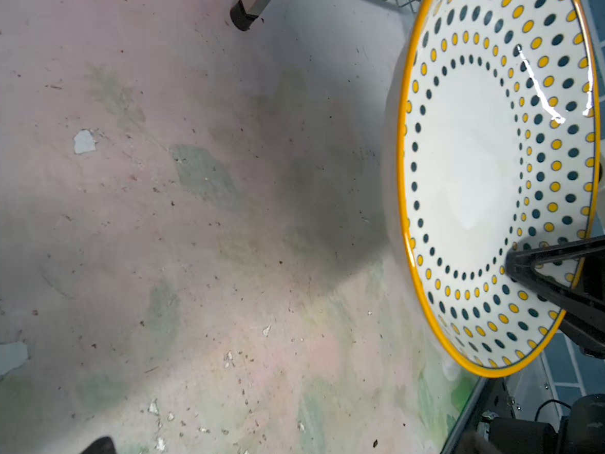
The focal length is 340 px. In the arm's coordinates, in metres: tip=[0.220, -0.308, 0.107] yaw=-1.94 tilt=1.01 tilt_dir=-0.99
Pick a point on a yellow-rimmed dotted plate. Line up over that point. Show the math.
Yellow-rimmed dotted plate: pixel (483, 154)
Spot straight below the gripper: (149, 404)
Offset right in the image ≈ 0.152 m
Offset up in the image ≈ 0.135 m
Image right, in the arm's axes = (cos(yaw), sin(yaw)) = (cos(-1.94), sin(-1.94)) = (-0.361, -0.933)
Image up, in the arm's axes = (-sin(yaw), cos(yaw)) = (0.933, -0.361)
Move = offset right × image right + offset up × image up = 0.152 × (-0.361, -0.933) + 0.135 × (0.933, -0.361) = (0.071, -0.191) m
New position = tip + move = (0.220, -0.308) + (0.071, -0.191) = (0.291, -0.499) m
Distance to move = √(0.071² + (-0.191)²) = 0.204 m
Lined up to begin with (within 0.02 m)? 0.204 ≥ 0.02, so no
